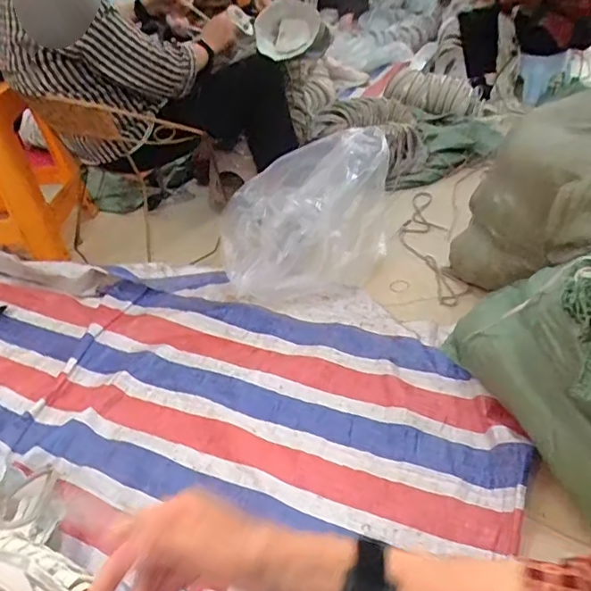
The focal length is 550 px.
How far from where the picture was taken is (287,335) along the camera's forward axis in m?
1.29

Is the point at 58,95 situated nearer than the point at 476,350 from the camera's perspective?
No

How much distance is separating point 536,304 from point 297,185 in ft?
2.18

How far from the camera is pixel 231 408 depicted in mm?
1127

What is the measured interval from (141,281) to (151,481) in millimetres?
579

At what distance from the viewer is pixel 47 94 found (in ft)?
4.06

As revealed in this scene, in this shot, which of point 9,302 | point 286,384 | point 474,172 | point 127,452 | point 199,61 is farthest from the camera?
point 474,172

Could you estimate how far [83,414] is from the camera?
1113 millimetres

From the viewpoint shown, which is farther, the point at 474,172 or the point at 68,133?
the point at 474,172

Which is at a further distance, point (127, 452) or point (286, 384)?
point (286, 384)

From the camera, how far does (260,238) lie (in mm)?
1341

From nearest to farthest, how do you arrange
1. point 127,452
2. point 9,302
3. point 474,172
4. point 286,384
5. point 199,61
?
point 127,452 < point 286,384 < point 199,61 < point 9,302 < point 474,172

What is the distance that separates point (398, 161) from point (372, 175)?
457 mm

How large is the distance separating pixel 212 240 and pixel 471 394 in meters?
0.90

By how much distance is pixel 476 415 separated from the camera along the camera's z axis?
104.4 cm

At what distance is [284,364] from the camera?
121.2 cm

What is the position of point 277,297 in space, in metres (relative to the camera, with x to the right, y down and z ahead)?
(-0.045, 0.005, 1.355)

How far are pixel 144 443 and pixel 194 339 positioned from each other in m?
0.30

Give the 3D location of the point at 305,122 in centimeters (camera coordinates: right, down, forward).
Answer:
(3.2, -53.4, 170.4)

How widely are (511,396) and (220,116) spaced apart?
1031mm

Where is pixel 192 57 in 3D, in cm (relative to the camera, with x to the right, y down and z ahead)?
(-23.7, -54.6, 126.5)

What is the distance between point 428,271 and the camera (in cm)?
145.8

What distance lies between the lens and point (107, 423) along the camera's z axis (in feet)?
3.62
